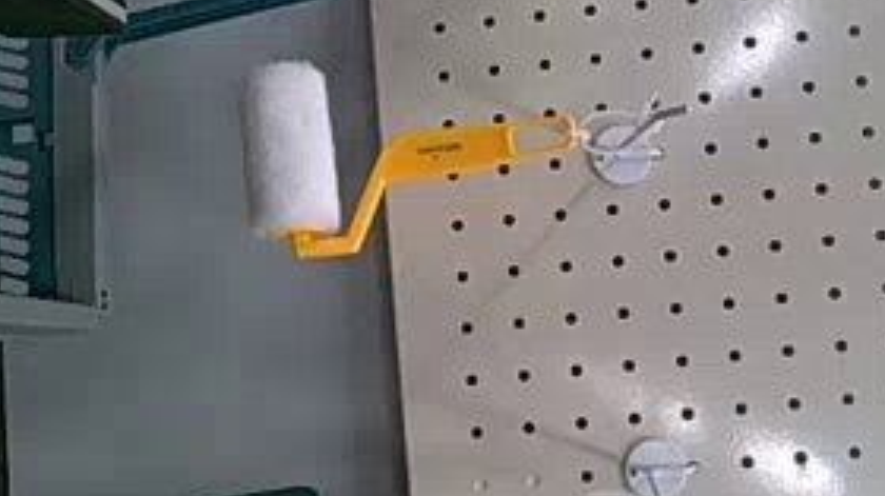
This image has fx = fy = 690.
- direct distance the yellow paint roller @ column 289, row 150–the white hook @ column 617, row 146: 16.9 cm
